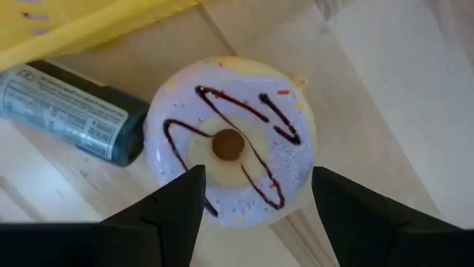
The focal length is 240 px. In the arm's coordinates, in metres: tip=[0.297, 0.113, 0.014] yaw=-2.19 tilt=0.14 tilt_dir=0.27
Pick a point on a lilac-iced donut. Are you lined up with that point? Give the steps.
Lilac-iced donut: pixel (231, 151)
Where the gripper would land: (260, 174)
Gap right in the image ≈ -0.014 m
Gap up in the image ≈ 0.008 m
Image right, in the arm's axes = (cos(yaw), sin(yaw)) = (cos(-2.19), sin(-2.19)) = (-0.580, -0.814)
Image up, in the arm's axes = (-sin(yaw), cos(yaw)) = (0.814, -0.580)
Move = gap right * image right + gap up * image up = -0.014 * (-0.580, -0.814) + 0.008 * (0.814, -0.580) = (0.015, 0.007) m
Goal = tip + move = (0.297, 0.113) + (0.015, 0.007) = (0.312, 0.120) m
Distance to move = sqrt(0.015^2 + 0.007^2) = 0.017 m
Lined up (within 0.02 m)? 0.017 < 0.02, so yes
